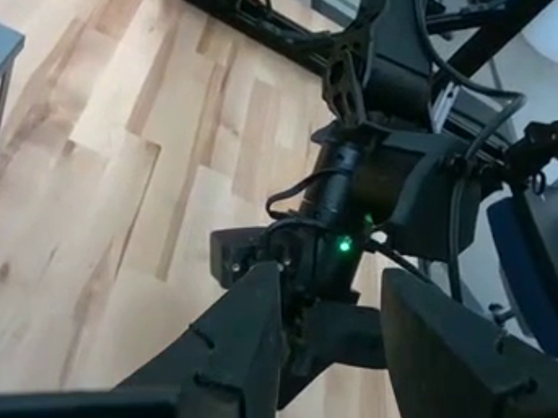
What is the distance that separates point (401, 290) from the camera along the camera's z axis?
9.4 centimetres

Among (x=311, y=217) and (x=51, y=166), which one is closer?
(x=311, y=217)

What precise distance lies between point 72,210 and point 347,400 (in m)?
0.318

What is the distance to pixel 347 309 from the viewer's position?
0.327 meters

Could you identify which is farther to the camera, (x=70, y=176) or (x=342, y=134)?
(x=70, y=176)

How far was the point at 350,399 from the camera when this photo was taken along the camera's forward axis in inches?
20.66

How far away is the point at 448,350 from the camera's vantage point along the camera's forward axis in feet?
0.236

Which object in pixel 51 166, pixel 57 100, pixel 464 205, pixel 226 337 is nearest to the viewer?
pixel 226 337

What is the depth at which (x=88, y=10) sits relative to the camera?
630 mm

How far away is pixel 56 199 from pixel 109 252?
69mm

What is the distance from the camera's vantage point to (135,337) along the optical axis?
1.466 feet

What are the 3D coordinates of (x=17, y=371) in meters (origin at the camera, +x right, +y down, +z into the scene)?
(-0.190, 0.118, 0.387)

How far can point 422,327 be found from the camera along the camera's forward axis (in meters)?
0.081

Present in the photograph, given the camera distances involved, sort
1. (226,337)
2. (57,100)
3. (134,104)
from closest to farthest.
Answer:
(226,337) < (57,100) < (134,104)

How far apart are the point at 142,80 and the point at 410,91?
1.162 feet

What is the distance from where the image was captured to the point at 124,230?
49.6 centimetres

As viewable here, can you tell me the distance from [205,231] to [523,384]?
49.4cm

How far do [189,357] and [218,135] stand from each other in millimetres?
576

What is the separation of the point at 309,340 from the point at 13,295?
244 millimetres

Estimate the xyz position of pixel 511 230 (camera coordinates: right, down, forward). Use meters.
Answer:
(0.687, 0.062, 1.541)

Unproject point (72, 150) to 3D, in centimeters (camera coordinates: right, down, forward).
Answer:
(-20.0, -5.7, 51.3)

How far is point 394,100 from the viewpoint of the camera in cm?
37.3

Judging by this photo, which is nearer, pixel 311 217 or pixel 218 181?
pixel 311 217
